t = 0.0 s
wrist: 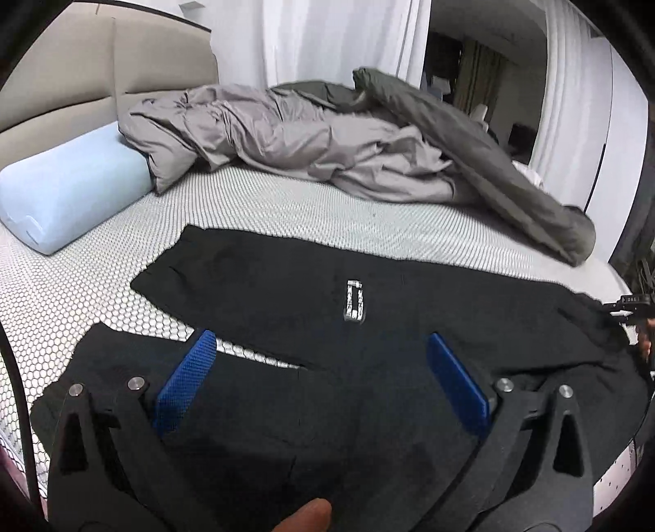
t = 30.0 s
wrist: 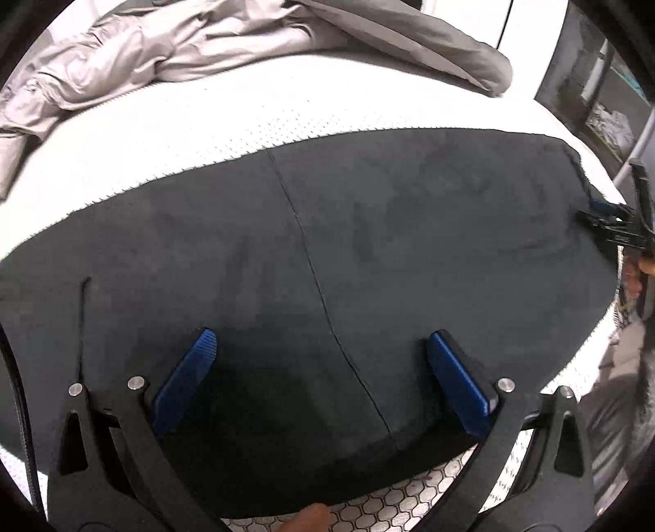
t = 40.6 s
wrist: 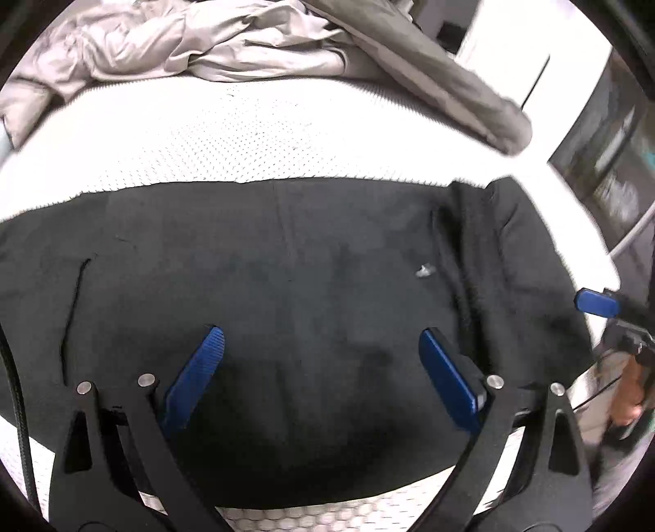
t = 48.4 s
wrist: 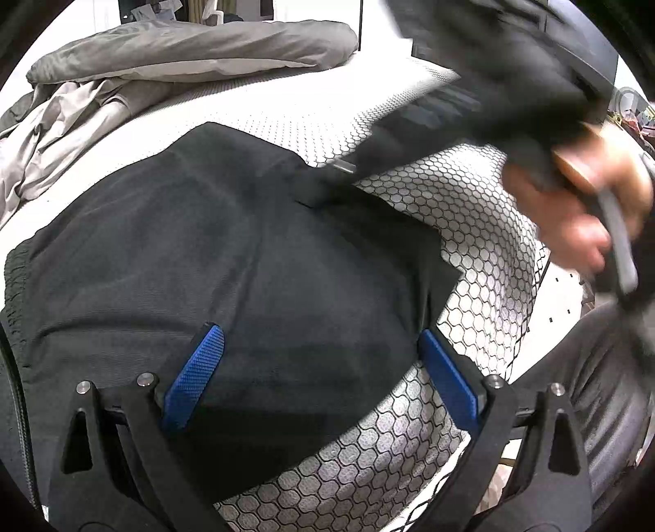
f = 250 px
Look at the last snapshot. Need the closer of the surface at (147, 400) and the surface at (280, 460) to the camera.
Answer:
The surface at (147, 400).
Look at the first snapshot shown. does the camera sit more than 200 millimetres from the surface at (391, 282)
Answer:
Yes.
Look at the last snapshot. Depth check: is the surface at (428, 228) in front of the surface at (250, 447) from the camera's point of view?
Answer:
No.
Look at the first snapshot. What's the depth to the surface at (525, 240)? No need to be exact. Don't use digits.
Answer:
Six hundred thirty-two millimetres.
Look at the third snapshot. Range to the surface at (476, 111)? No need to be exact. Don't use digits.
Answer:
Four hundred seventy-nine millimetres.
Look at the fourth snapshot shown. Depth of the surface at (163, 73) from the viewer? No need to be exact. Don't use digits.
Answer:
Three hundred seventy-nine millimetres.
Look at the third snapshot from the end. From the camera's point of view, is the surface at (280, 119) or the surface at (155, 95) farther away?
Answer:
The surface at (155, 95).
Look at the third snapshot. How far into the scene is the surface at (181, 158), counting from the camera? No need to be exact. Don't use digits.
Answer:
Two hundred eighty-eight millimetres.
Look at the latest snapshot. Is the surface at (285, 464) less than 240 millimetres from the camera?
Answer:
Yes.
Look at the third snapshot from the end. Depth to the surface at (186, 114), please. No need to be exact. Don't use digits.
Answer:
Three hundred five millimetres.
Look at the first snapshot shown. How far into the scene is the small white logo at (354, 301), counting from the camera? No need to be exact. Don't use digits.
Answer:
Three hundred fifteen millimetres.
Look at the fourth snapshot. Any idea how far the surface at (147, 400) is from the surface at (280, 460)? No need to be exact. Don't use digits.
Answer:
Eighty millimetres.
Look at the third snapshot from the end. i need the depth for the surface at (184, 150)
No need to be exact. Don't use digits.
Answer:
Two hundred fifty-six millimetres.
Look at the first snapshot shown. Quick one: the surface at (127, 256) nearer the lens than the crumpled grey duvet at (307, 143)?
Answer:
Yes.
